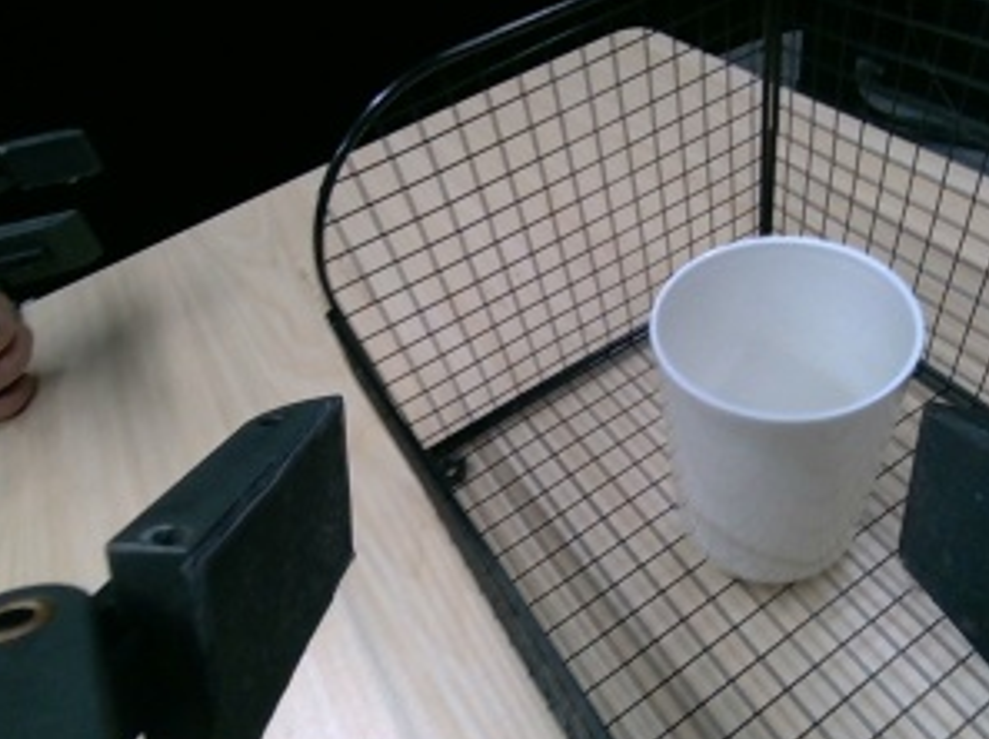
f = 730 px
**Question:** the white cup how wide
**Answer:** around 65 mm

**Question:** If you measured the white cup with a tape, what would you get along its longest side?
**Answer:** around 112 mm

